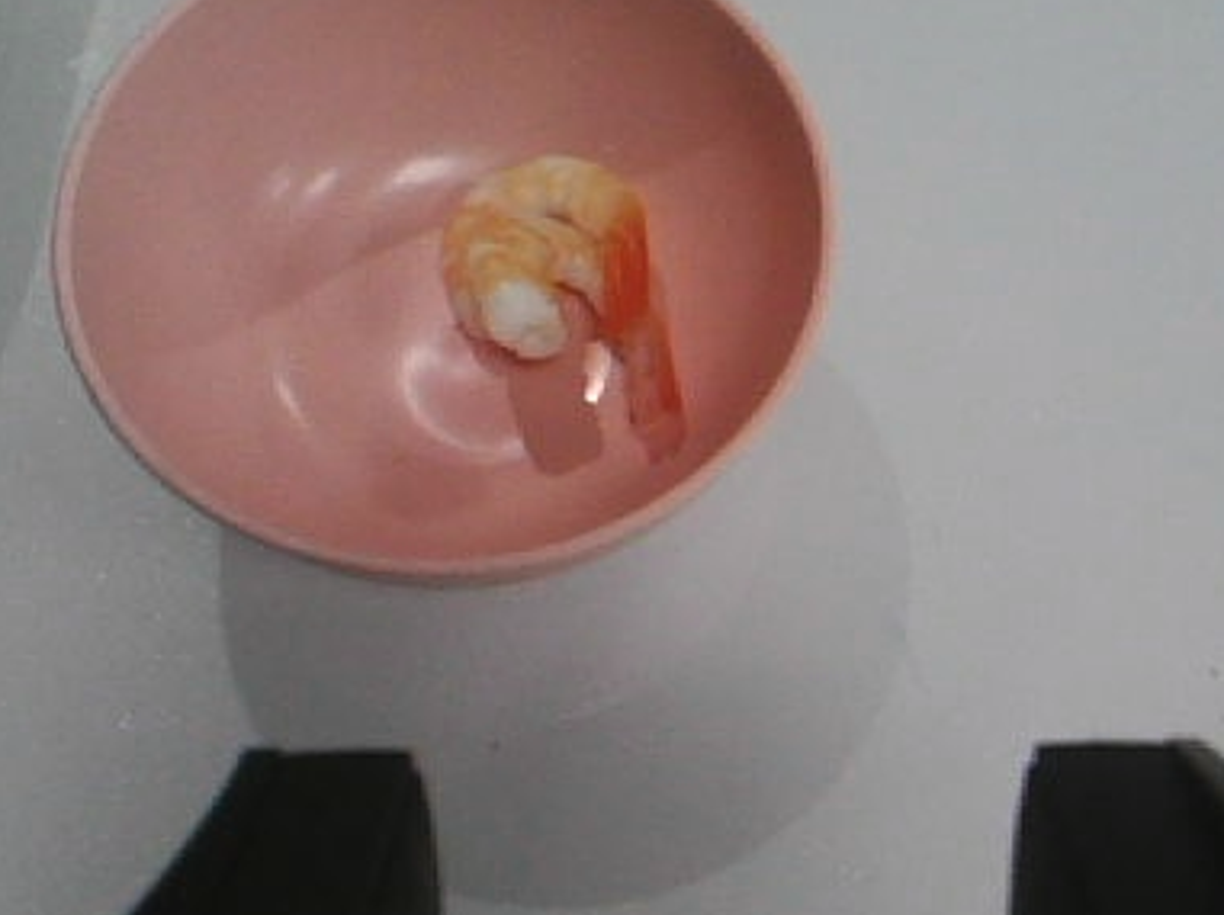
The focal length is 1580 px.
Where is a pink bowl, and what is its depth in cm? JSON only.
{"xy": [274, 155], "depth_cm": 31.2}
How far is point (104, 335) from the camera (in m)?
0.268
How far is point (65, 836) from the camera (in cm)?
29.3
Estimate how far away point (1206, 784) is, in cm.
11.3
